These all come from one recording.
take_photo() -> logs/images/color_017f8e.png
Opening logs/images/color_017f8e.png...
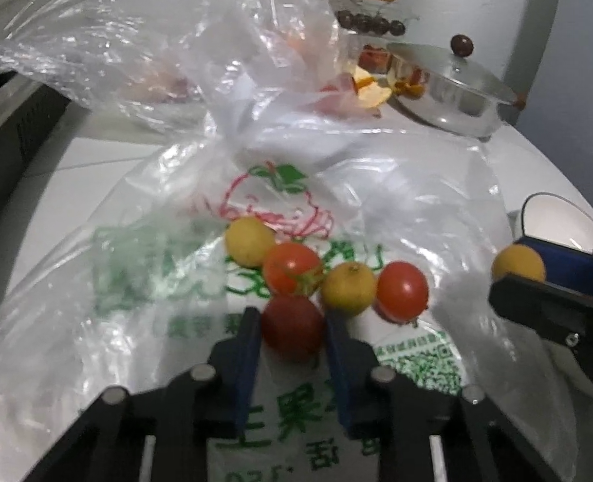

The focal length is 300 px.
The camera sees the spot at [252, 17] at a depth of 6.5 inches.
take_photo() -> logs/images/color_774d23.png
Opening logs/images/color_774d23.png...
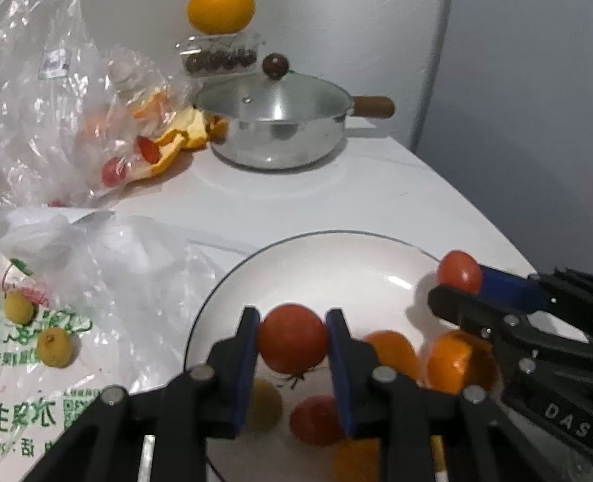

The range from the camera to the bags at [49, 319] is 6.2 inches.
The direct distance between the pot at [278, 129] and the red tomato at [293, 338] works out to 7.9 inches.
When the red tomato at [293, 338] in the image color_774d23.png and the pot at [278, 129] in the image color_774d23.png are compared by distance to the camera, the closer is the red tomato.
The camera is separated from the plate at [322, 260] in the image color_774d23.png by 7.6 inches.
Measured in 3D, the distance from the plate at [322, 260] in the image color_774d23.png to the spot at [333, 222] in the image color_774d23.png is 2.6 inches.
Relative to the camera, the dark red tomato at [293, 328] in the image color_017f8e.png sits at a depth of 4.4 inches.
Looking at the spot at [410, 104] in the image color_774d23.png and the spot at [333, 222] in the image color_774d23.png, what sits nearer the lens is the spot at [333, 222] in the image color_774d23.png.
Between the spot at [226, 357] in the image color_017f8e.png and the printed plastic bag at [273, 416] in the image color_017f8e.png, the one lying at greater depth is the printed plastic bag at [273, 416] in the image color_017f8e.png.
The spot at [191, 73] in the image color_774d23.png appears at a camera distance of 14.5 inches.
